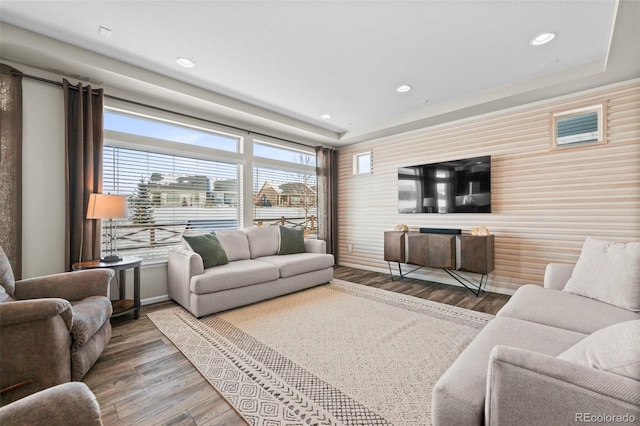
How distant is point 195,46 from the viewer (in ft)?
8.31

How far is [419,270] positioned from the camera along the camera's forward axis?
4523 mm

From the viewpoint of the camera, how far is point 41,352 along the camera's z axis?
4.87ft

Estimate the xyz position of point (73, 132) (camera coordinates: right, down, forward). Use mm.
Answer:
(-2590, -846, 2824)

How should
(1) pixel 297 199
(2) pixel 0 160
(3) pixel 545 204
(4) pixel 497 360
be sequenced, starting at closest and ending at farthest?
1. (4) pixel 497 360
2. (2) pixel 0 160
3. (3) pixel 545 204
4. (1) pixel 297 199

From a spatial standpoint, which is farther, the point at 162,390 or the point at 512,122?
the point at 512,122

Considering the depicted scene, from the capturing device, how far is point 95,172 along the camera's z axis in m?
2.92

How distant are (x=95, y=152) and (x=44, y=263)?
1.23 meters

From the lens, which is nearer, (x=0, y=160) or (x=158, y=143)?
(x=0, y=160)

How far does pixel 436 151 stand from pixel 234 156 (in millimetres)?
3223

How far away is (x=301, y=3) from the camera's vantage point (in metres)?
2.02

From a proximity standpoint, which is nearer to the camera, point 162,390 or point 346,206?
point 162,390

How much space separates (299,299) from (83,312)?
2135mm

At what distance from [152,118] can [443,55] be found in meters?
3.50

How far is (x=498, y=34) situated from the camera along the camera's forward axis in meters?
2.36

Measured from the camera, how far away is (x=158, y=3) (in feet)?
6.61

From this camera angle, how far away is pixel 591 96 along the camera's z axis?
3.11m

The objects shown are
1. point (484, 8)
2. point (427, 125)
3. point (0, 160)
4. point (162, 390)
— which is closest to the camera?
point (162, 390)

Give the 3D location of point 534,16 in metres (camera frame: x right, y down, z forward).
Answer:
(1.71, -1.57, 2.14)

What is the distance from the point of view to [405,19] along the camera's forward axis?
2182 mm

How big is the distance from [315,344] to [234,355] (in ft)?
2.15

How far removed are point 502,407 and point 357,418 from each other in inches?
34.3

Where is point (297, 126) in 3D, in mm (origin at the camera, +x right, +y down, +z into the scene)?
(-376, -1446, 4492)
